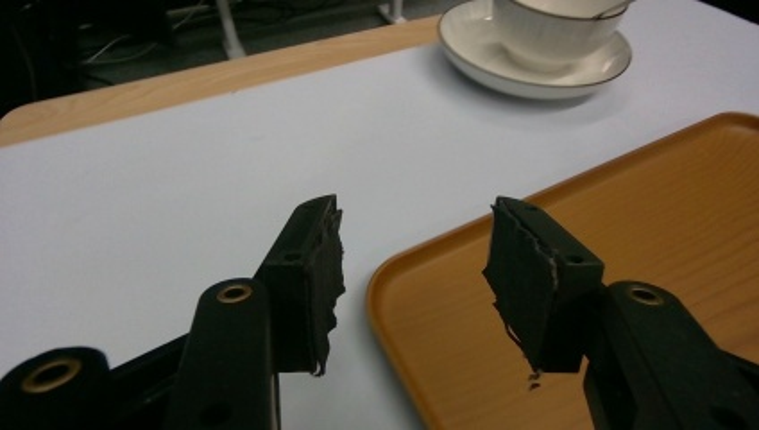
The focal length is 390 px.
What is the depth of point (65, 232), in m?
0.25
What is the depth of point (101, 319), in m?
0.21
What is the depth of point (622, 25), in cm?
46.3
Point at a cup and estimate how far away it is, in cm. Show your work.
Position in the image: (552, 31)
Edge pixels: (500, 36), (611, 36)
Span in pixels = 611 - 500 = 111 px
True span ~ 9.2 cm
Distance from the camera = focal length * true span / span in pixels = 390 * 9.2 / 111 = 32.3 cm
